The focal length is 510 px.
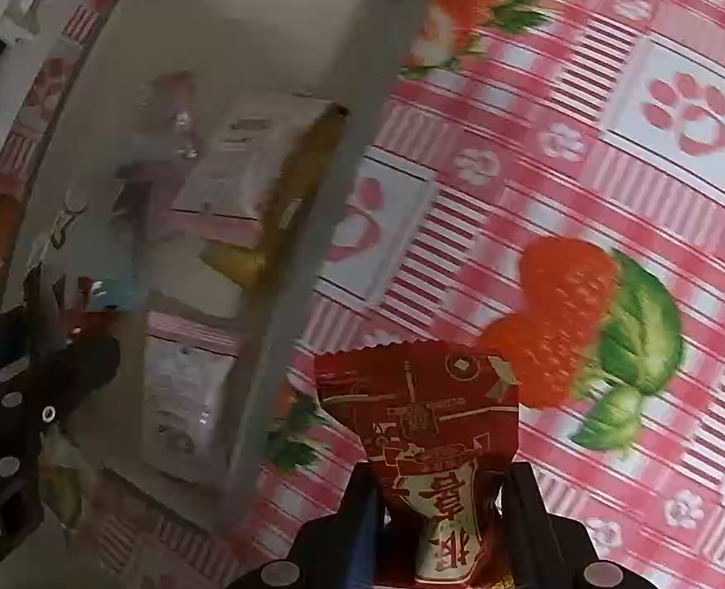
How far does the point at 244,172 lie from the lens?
0.705 feet

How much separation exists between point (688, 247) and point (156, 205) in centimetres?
26.6

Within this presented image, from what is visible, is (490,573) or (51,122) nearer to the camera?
(490,573)

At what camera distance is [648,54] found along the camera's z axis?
0.681 ft

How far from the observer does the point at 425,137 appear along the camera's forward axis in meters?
0.24

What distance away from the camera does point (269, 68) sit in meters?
0.27

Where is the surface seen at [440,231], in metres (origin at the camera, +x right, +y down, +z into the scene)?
(0.035, -0.029, 0.230)

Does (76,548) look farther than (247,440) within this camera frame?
Yes

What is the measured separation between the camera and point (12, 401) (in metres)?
0.12

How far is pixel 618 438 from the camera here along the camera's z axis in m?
0.20

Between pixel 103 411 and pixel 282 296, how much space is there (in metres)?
0.15

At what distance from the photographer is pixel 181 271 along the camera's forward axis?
0.27 meters

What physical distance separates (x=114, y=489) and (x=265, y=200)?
0.20 metres

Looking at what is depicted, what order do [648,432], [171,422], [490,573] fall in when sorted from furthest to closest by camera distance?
[171,422] > [648,432] > [490,573]

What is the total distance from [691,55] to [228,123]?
233 mm

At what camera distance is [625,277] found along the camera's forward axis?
202 mm

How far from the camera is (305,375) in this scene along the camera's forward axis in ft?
0.80

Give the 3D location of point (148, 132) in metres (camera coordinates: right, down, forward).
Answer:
(-0.129, -0.098, 0.278)

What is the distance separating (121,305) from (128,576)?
0.17 metres

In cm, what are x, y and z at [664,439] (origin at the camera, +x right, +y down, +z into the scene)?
(13.1, 6.2, 18.9)

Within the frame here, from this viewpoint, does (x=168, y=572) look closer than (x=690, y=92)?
No

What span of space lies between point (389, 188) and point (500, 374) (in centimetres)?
14.9

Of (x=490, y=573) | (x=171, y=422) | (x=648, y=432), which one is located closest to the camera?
(x=490, y=573)
